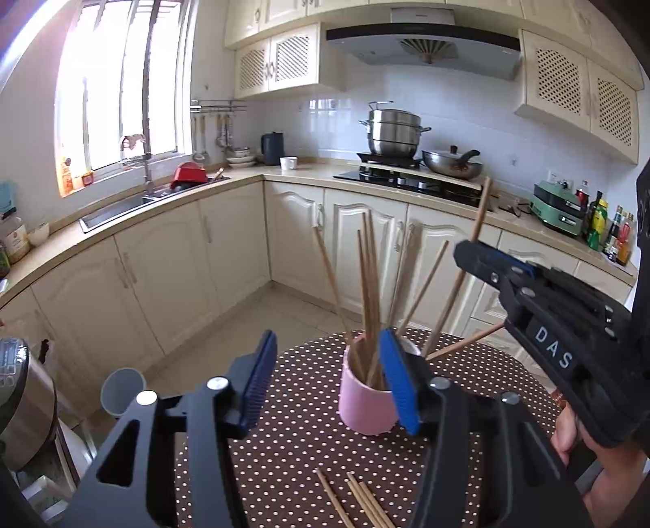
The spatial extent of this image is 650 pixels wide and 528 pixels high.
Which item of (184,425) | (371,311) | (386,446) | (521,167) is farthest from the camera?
(521,167)

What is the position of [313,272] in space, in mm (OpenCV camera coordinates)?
(-75, 11, 1416)

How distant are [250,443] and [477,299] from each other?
1.119 metres

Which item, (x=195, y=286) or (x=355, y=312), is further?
(x=355, y=312)

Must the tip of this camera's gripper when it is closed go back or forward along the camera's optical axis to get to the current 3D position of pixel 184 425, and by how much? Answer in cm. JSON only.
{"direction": "back", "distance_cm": 6.7}

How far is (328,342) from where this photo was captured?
432 millimetres

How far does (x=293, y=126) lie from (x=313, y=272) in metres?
1.233

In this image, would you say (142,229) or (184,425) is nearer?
(184,425)

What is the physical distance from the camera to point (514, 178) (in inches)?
44.54

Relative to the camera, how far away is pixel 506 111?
37.96 inches

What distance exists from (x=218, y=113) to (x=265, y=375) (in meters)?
2.030

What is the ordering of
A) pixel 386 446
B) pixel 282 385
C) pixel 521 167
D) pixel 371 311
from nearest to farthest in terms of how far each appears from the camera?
pixel 371 311, pixel 386 446, pixel 282 385, pixel 521 167

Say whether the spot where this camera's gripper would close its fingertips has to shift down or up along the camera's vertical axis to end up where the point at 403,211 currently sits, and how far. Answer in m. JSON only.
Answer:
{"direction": "up", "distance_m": 0.291}

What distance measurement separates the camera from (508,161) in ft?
3.636

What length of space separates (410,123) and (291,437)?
1336 mm

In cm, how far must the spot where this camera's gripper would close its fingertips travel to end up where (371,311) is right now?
10.5

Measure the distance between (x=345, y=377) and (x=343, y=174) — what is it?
47.06 inches

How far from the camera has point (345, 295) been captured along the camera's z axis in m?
1.371

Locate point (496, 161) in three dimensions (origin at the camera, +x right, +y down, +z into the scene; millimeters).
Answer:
(1033, -666, 1150)

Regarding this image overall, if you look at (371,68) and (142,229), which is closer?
(142,229)

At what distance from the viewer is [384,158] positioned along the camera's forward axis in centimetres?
115.1

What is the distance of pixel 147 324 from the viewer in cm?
91.0

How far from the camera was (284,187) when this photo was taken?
1278 mm

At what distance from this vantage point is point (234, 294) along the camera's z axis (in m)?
1.379

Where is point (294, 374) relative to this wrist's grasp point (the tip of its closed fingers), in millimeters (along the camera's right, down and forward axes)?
(-52, 130, 240)

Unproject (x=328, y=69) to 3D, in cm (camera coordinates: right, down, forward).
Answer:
(1.1, -129.8, 121.7)

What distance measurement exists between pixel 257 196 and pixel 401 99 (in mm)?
1111
